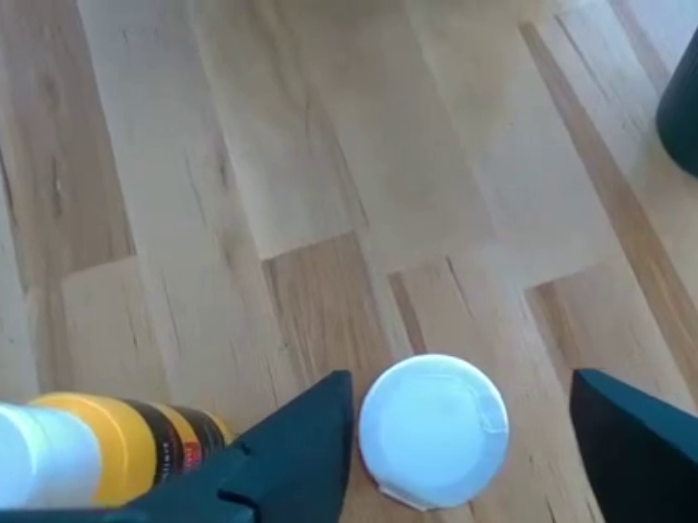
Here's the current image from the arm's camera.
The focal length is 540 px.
the white cap at (434, 428) camera distance - 9.5 cm
the white cap at (434, 428) physical width - 2.6 cm
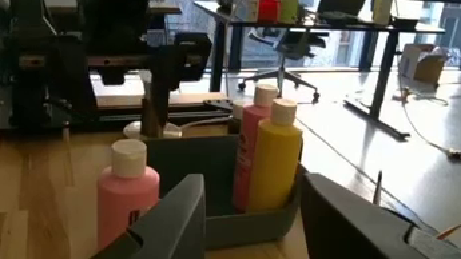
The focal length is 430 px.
the pink squeeze bottle at (257, 112) camera distance - 50.7 cm
the yellow paint bottle at (274, 159) physical width - 5.1 cm
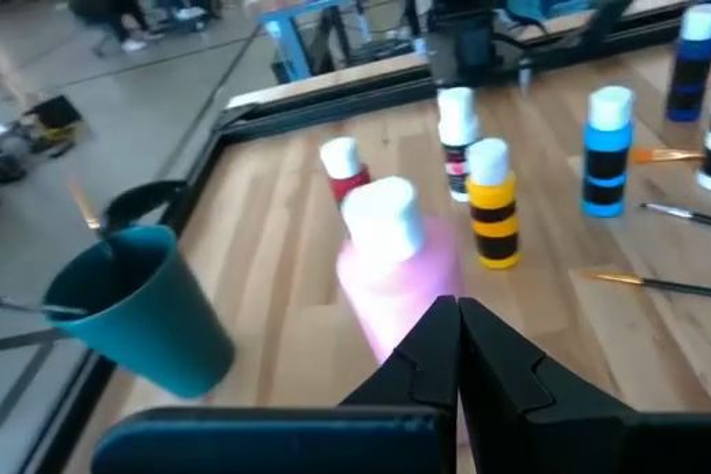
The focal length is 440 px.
the pink bottle at (398, 270) camera distance - 16.3 cm
the teal cup at (150, 326) physical width - 7.5 cm
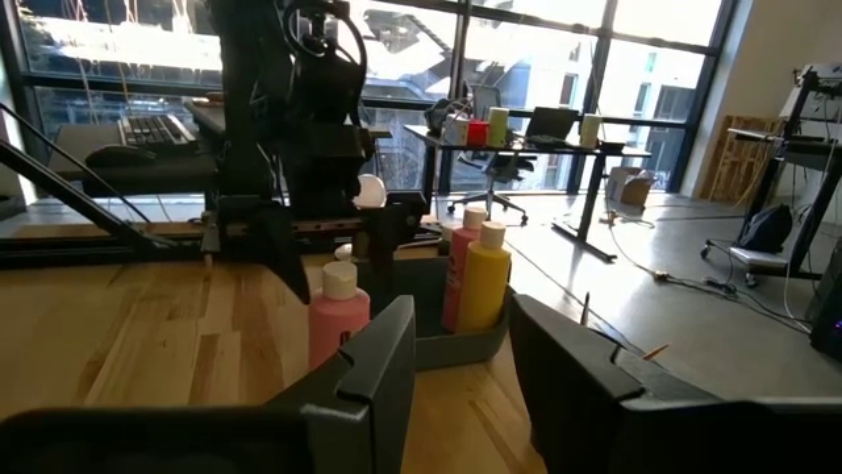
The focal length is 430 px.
the pink squeeze bottle at (466, 235) camera distance - 50.5 cm
